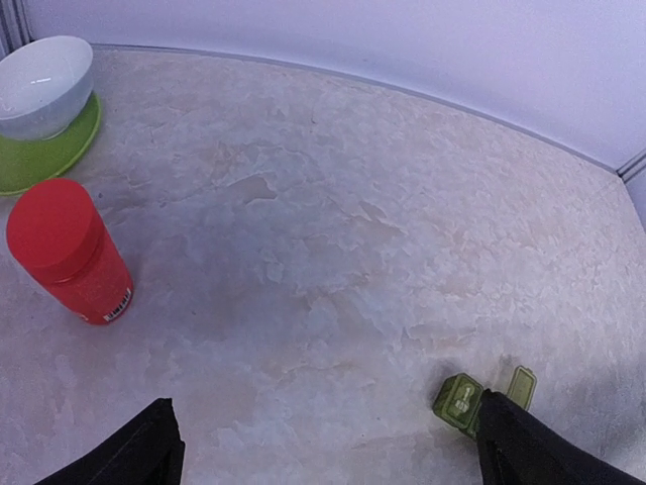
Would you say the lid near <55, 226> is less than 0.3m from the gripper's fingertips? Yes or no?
yes
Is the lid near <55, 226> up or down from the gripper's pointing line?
up
